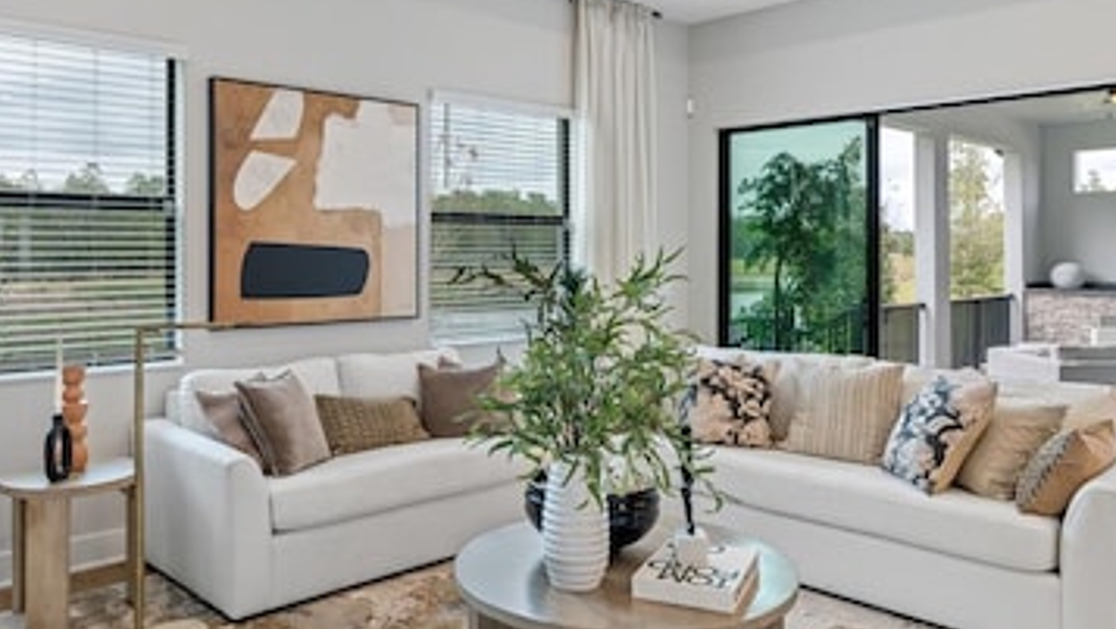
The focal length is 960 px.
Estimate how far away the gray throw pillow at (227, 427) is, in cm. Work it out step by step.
Edge pixels: (230, 391), (258, 465)
Actual size ≈ 30.7 cm
Size in pixels = √((258 - 230)² + (465 - 391)²) = 79 px
Distance from the camera = focal length · actual size / size in pixels = 960 · 30.7 / 79 = 373.1 cm
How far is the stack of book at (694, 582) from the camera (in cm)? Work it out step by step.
Edge pixels: (632, 579), (757, 579)
Actual size ≈ 33.0 cm
Size in pixels = 757 - 632 = 125 px
Distance from the camera = focal length · actual size / size in pixels = 960 · 33.0 / 125 = 253.4 cm
